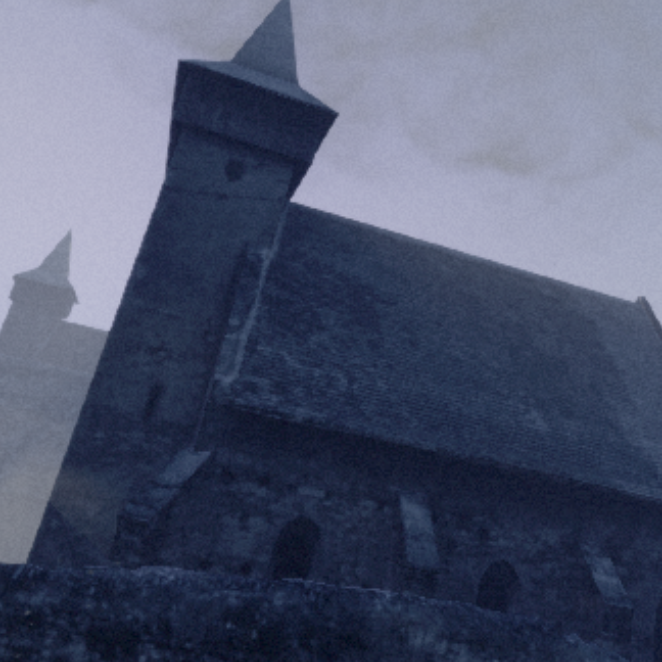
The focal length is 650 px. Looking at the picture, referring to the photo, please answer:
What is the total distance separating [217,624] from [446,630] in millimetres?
3020

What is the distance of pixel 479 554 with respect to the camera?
1440cm

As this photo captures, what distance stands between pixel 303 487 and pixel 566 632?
637 cm

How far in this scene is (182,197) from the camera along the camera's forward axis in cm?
1653

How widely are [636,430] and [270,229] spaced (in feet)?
35.1

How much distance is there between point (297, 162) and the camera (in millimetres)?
17413

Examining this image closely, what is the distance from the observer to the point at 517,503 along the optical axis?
14779 mm

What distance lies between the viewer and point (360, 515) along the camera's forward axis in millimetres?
13924

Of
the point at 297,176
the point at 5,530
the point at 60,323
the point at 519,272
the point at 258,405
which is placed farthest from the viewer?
the point at 60,323

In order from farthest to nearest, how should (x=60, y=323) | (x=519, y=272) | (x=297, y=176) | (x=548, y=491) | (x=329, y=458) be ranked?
(x=60, y=323), (x=519, y=272), (x=297, y=176), (x=548, y=491), (x=329, y=458)

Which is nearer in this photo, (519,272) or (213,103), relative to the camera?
(213,103)

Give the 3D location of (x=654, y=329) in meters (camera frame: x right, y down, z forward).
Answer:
(10.44, -0.07, 20.58)

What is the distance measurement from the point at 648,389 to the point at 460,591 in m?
8.23

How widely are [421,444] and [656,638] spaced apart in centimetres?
722

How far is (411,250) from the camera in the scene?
19289 millimetres

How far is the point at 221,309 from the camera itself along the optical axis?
1633 centimetres

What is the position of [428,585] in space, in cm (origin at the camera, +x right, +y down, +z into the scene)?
(183, 449, 1285)

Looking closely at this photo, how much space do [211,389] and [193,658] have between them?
5.21 m

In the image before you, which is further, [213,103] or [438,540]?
[213,103]

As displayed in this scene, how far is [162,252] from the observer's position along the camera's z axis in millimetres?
16199

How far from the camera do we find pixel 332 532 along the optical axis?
541 inches

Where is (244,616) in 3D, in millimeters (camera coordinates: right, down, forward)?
(-1047, 3497, 9233)

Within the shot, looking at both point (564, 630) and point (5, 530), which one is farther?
point (5, 530)
